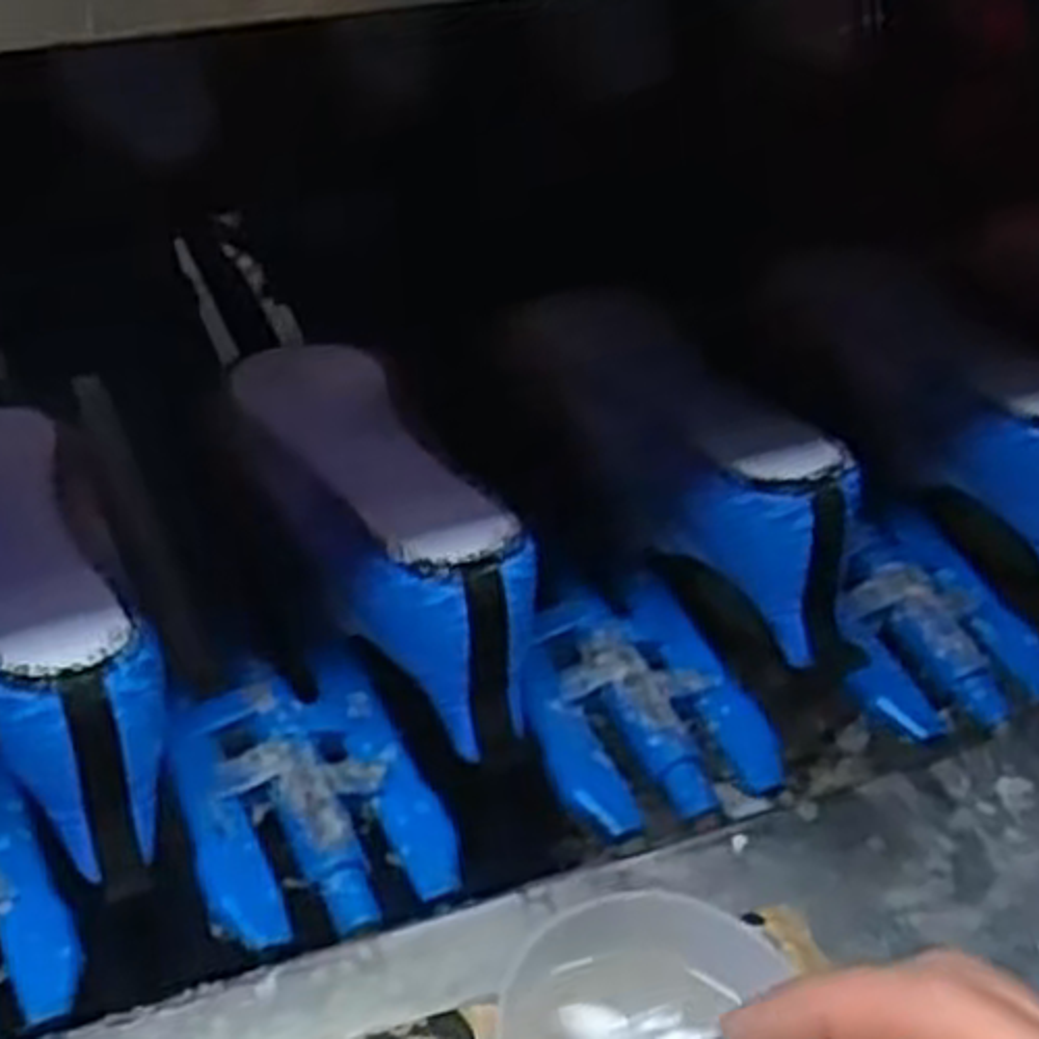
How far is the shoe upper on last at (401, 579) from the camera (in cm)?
64.7
